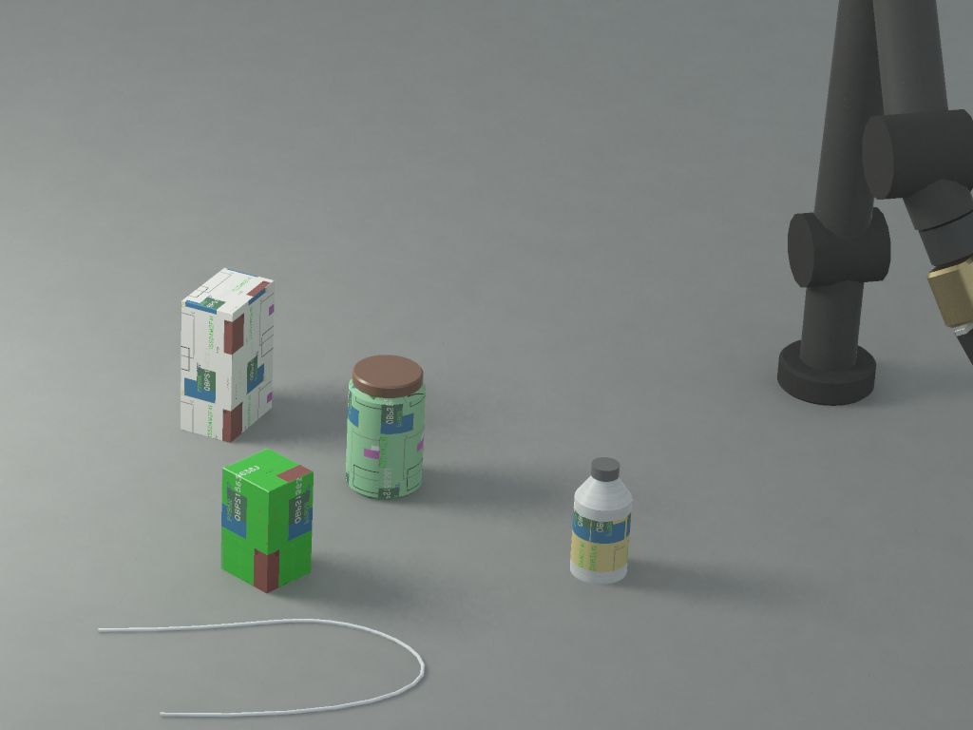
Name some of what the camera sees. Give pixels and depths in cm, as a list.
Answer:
- jar (385, 427): 403.9 cm

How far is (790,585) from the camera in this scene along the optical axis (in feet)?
13.011

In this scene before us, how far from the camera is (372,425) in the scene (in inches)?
159.09

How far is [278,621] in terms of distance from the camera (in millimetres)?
3846

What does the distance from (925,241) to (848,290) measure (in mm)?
486

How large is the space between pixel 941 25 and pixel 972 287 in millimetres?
1683

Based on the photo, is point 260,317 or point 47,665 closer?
point 47,665

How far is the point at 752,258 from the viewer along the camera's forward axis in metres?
4.677

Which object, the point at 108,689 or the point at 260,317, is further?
the point at 260,317

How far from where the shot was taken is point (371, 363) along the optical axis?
406.7 centimetres

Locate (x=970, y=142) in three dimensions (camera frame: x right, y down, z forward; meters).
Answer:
(0.492, -0.226, 3.774)

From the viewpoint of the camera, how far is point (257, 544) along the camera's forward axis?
3884 millimetres

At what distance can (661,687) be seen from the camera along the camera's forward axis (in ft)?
12.378

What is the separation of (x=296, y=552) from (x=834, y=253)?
2.494ft

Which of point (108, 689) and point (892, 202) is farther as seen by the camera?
point (892, 202)

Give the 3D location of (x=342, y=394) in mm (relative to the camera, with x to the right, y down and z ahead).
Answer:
(-167, 35, 4301)

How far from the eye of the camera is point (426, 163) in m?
4.887

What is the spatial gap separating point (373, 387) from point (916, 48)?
0.691 metres
